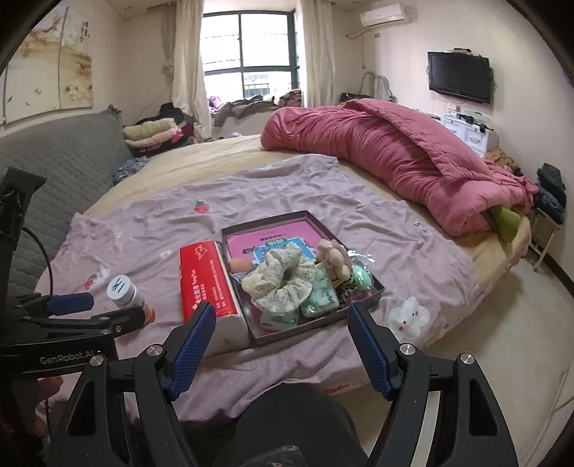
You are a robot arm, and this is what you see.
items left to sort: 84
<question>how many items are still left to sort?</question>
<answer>there are 84 items left to sort.</answer>
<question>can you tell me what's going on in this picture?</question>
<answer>a black gripper is in front of a bed in a bright bedroom, with an open box of mixed items, a red and white box and a bunched-up pink quilt on the bed.</answer>
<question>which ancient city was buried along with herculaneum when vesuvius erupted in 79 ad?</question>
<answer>pompeii was buried in that eruption.</answer>
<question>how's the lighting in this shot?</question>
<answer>it's bright, with daylight coming through the window at the back.</answer>
<question>Quick one: depth of the dark shallow box located at [230, 230], in meters? A rough figure will do.</question>
<answer>0.51 metres.</answer>
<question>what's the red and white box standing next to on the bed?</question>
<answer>it's next to a dark shallow box full of assorted items.</answer>
<question>Find the distance between the point located at [206, 280] and the camera. In meters, please. A rough figure will do.</question>
<answer>0.30 metres.</answer>
